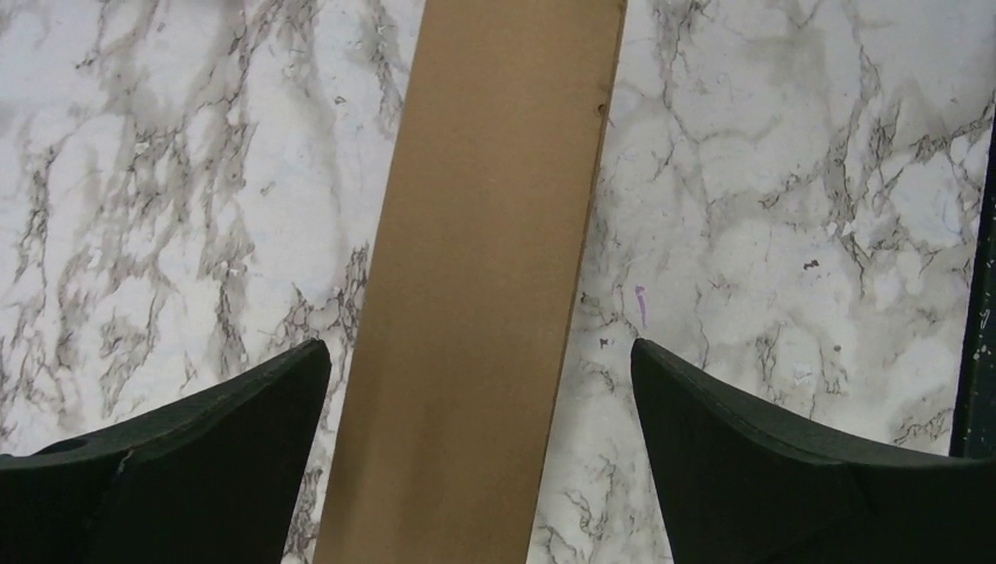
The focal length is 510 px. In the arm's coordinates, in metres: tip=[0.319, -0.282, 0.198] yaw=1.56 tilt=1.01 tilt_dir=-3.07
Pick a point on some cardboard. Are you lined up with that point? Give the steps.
Cardboard: at (458, 357)
Going straight down, the gripper lands at: (478, 352)
Gap right in the picture: about -0.005 m
Gap up in the picture: about -0.002 m
Picture right, in the arm's axes = (cos(yaw), sin(yaw)) = (cos(1.56), sin(1.56)) = (0.011, 1.000)
Picture up, in the arm's axes = (-sin(yaw), cos(yaw)) = (-1.000, 0.011)
Move = gap right * picture right + gap up * picture up = -0.005 * (0.011, 1.000) + (-0.002) * (-1.000, 0.011) = (0.002, -0.005) m
Target = tip + move = (0.319, -0.282) + (0.002, -0.005) = (0.321, -0.287) m
Distance to move = sqrt(0.002^2 + (-0.005)^2) = 0.005 m
Lined up (within 0.02 m)? 0.005 < 0.02, so yes
